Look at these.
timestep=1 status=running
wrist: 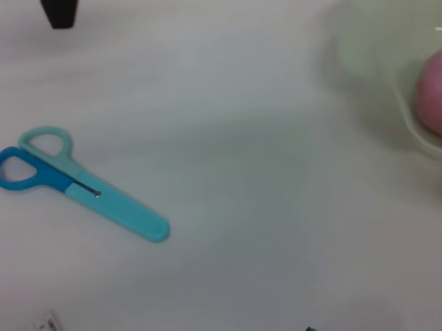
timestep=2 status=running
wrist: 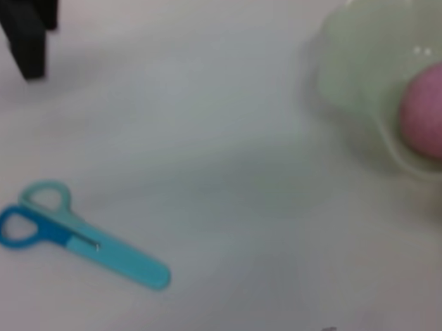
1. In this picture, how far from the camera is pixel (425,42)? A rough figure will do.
35 cm.
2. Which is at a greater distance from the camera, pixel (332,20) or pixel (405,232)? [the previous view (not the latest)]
Pixel (332,20).
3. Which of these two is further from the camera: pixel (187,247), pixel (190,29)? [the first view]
Pixel (190,29).
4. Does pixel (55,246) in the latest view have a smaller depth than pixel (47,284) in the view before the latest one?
No.
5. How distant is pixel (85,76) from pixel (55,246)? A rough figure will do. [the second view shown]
16 cm.
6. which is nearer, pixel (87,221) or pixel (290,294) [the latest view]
Pixel (290,294).
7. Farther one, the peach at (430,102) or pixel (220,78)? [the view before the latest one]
Pixel (220,78).
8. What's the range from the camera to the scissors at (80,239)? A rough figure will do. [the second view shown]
27 cm.
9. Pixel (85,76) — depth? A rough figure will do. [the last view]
37 cm.
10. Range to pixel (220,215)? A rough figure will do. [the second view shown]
28 cm.
